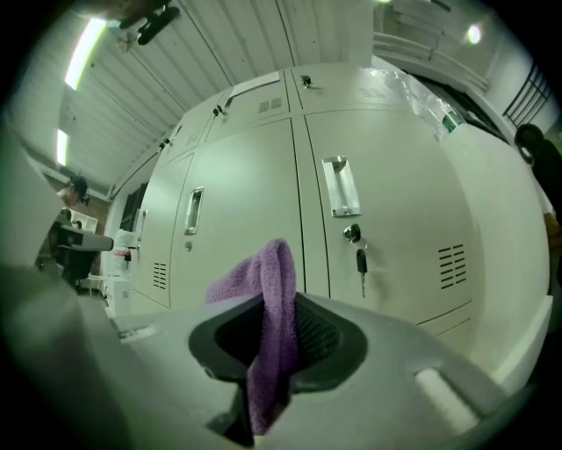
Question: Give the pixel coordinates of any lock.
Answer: column 352, row 233

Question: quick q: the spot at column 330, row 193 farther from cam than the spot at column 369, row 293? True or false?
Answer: True.

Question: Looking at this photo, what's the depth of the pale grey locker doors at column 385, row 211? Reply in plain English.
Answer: 16.3cm or so.

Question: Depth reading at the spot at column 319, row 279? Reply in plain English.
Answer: The camera is 16.6cm from the spot at column 319, row 279.

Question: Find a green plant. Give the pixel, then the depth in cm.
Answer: I can't spot any green plant.

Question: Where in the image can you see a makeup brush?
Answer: I can't find the makeup brush in this picture.

